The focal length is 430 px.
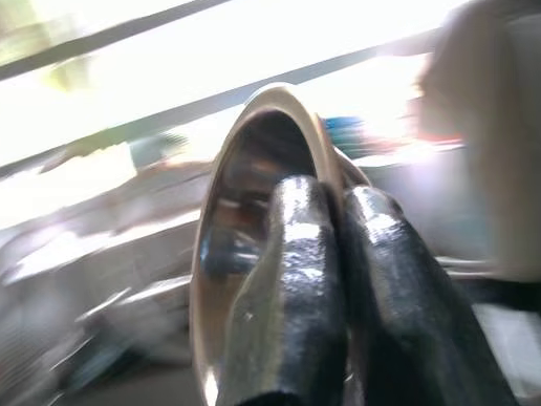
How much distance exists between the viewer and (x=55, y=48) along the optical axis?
0.504 meters

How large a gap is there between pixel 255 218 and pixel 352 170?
0.095 m

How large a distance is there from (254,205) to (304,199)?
0.106 m

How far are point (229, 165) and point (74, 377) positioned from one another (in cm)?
43.3

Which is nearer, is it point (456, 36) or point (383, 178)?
point (456, 36)

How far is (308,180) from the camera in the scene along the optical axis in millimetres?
92

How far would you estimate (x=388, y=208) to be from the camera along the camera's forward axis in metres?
0.078

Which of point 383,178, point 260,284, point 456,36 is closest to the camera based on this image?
point 260,284

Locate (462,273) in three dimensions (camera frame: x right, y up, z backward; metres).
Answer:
(0.190, -0.069, -0.407)

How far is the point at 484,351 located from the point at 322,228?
0.031m

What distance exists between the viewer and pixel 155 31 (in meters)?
0.512

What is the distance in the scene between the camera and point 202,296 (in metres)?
0.196

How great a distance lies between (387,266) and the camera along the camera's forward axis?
0.064m

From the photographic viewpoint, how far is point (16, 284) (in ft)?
1.702

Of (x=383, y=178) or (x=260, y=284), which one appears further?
(x=383, y=178)

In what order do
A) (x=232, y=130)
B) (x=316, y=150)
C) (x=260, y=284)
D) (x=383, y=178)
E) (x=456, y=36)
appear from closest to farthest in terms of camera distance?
(x=260, y=284), (x=316, y=150), (x=232, y=130), (x=456, y=36), (x=383, y=178)

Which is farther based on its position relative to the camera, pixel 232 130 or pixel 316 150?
pixel 232 130

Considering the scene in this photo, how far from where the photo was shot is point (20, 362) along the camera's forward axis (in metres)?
0.515

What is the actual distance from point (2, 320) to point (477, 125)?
55.6cm

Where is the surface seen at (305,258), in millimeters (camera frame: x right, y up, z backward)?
(6, -9, -66)

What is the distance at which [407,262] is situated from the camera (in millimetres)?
64

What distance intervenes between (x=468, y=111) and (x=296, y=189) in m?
0.282

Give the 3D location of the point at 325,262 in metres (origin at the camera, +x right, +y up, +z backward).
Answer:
(0.009, -0.009, -0.067)
